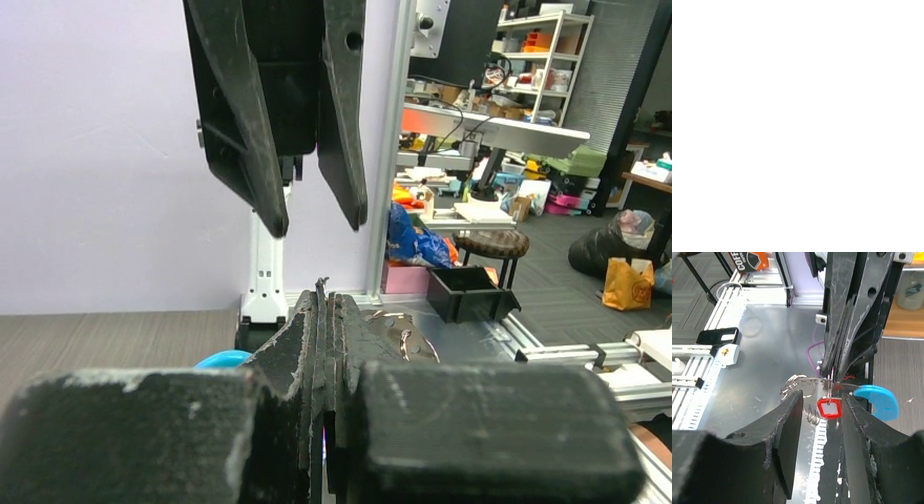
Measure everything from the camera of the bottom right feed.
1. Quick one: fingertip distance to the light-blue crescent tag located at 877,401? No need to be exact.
Estimated at 9 centimeters.
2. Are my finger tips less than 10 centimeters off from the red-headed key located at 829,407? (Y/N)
Y
